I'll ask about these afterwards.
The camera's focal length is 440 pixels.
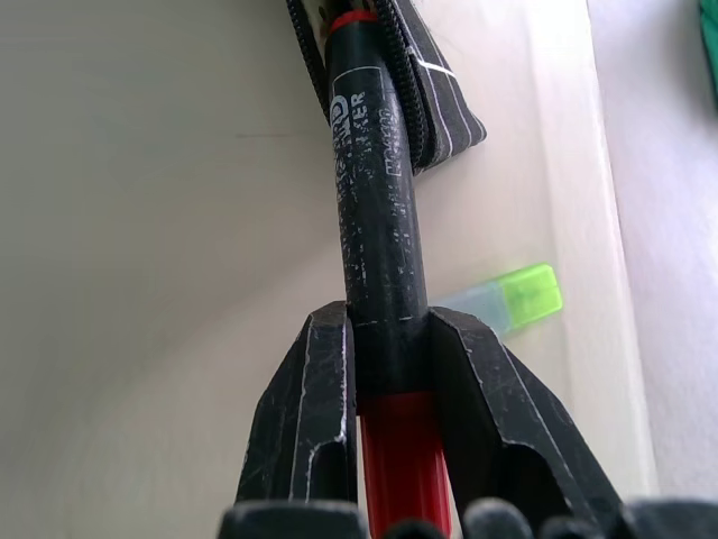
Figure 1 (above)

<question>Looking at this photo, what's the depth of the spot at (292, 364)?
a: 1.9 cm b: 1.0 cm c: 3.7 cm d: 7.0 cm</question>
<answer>d: 7.0 cm</answer>
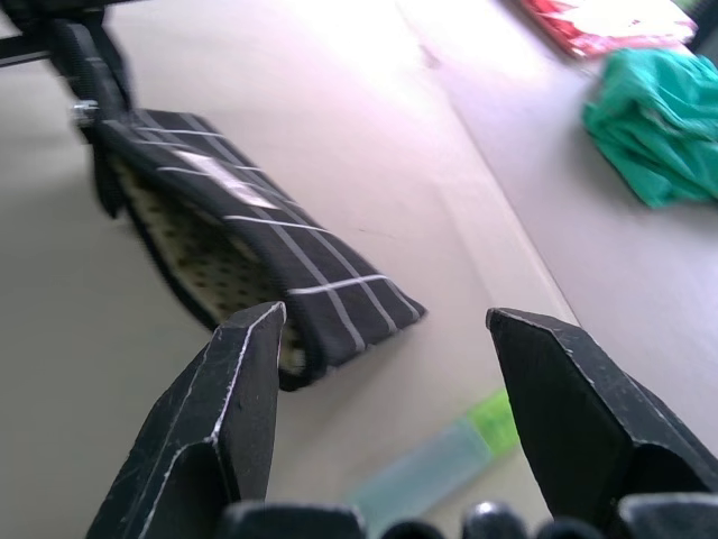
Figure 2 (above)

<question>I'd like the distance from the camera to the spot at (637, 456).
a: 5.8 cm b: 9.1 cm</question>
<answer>a: 5.8 cm</answer>
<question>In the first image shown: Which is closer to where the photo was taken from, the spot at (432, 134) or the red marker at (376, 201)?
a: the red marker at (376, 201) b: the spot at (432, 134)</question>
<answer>a: the red marker at (376, 201)</answer>
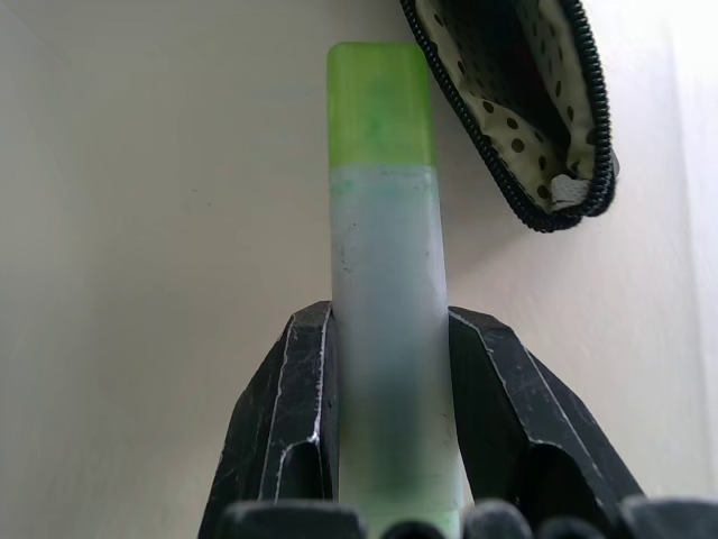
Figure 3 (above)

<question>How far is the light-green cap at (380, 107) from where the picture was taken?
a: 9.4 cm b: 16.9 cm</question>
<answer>a: 9.4 cm</answer>
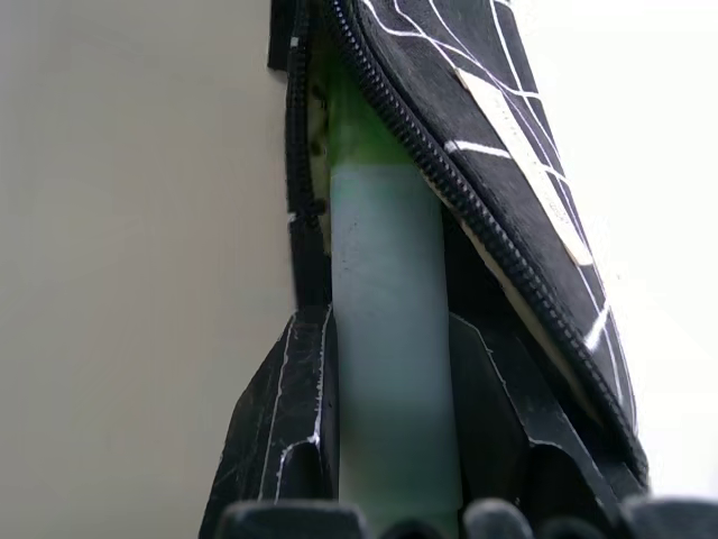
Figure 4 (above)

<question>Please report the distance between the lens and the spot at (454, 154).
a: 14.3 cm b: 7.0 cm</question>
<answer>b: 7.0 cm</answer>
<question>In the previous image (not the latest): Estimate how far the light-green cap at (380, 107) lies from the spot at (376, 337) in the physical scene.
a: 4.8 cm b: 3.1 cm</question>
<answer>a: 4.8 cm</answer>
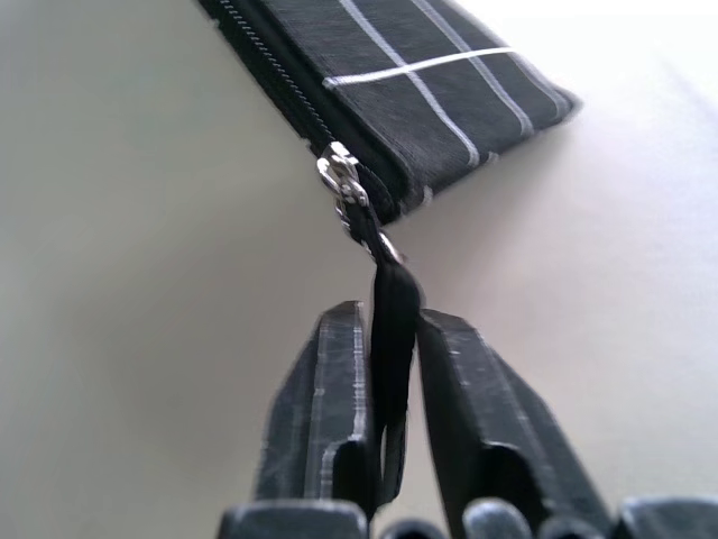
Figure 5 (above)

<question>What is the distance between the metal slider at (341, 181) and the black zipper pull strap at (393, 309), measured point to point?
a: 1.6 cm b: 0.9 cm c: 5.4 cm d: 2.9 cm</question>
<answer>d: 2.9 cm</answer>
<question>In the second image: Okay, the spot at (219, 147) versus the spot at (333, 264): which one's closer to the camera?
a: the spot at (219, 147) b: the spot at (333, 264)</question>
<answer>b: the spot at (333, 264)</answer>
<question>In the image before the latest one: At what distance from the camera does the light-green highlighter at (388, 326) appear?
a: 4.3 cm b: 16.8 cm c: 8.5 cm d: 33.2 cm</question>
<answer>c: 8.5 cm</answer>
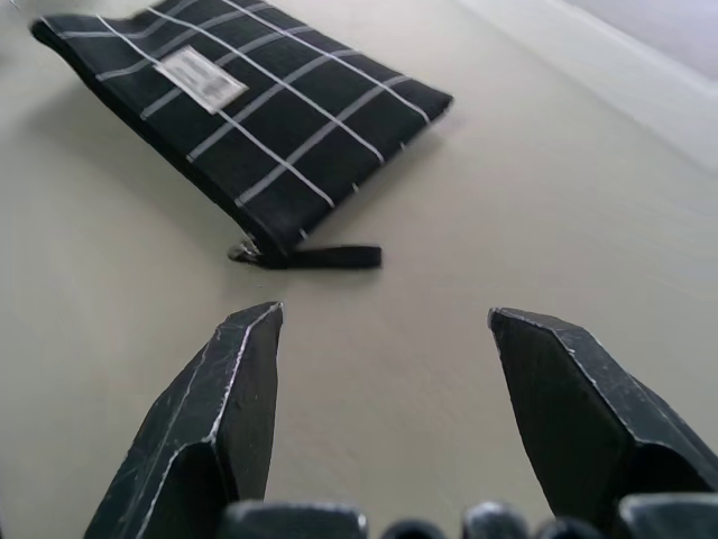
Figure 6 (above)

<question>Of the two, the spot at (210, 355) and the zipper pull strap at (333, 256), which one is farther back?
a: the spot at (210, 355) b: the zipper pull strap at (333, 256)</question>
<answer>b: the zipper pull strap at (333, 256)</answer>
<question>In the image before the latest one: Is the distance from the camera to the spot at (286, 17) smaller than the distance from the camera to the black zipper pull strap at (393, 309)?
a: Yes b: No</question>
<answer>b: No</answer>
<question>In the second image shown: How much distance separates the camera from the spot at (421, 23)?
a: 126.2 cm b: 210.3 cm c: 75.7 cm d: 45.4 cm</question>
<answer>d: 45.4 cm</answer>
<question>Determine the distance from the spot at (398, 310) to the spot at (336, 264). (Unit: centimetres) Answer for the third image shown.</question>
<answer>1.6 cm</answer>
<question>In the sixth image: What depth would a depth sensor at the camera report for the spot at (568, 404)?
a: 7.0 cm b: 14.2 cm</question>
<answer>a: 7.0 cm</answer>
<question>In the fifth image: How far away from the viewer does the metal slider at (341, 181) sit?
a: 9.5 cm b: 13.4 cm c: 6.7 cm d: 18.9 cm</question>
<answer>a: 9.5 cm</answer>
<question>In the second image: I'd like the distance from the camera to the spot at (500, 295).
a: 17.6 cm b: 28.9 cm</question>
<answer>b: 28.9 cm</answer>
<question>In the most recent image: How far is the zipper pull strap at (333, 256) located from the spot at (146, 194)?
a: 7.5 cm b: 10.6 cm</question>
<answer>b: 10.6 cm</answer>
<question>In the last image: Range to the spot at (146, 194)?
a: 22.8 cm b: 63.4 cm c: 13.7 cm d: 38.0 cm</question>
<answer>a: 22.8 cm</answer>
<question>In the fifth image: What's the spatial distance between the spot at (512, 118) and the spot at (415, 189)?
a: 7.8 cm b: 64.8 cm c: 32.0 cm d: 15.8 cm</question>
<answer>a: 7.8 cm</answer>
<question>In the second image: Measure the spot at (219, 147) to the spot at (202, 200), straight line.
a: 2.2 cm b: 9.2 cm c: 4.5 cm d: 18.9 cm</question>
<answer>b: 9.2 cm</answer>
